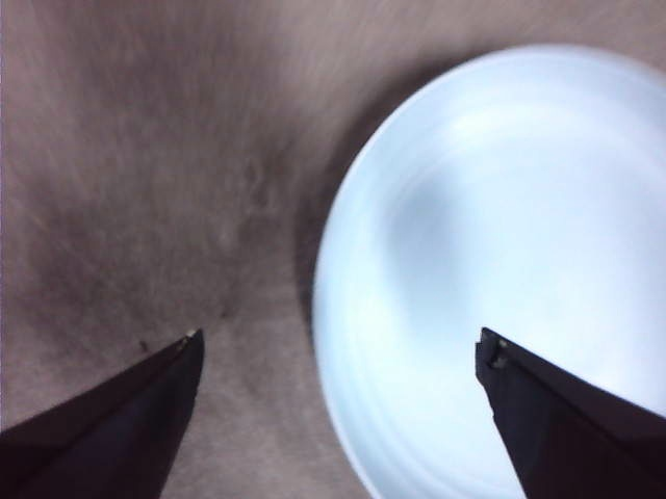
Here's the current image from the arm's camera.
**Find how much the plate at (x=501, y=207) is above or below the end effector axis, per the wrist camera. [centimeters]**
1.7 cm up

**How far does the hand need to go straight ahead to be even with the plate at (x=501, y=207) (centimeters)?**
~8.4 cm

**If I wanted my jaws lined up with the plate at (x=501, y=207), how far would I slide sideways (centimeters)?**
6.9 cm to the right

